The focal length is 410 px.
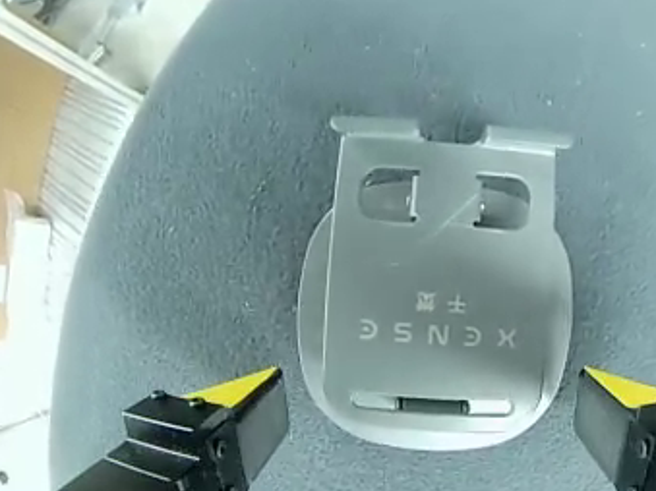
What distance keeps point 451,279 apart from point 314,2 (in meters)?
0.114

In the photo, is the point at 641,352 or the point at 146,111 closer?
the point at 641,352

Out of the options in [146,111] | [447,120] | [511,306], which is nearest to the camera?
[511,306]

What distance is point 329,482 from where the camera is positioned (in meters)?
0.127

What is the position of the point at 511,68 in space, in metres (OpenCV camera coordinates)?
(0.060, -0.061, 0.119)

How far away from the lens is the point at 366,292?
105 mm

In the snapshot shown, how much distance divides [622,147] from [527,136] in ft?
0.177

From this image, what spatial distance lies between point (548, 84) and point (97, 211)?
180 mm

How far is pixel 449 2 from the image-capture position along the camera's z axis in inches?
4.91

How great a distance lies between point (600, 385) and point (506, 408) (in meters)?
0.026

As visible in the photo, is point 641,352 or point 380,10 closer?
point 641,352

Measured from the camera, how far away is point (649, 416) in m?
0.057

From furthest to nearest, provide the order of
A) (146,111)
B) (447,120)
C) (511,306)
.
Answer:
(146,111), (447,120), (511,306)

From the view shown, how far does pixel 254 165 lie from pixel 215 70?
0.143 feet

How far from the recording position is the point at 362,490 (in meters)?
0.124

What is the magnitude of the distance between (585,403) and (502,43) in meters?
0.120

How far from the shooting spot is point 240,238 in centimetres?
13.6

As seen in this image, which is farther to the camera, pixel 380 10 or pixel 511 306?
pixel 380 10

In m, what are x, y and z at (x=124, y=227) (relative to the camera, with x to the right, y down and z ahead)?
(-0.082, -0.007, 0.148)

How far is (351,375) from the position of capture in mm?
104

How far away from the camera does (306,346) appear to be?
0.129 m

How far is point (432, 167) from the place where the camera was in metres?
0.104

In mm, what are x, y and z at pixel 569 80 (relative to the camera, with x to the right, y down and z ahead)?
(81, -58, 114)
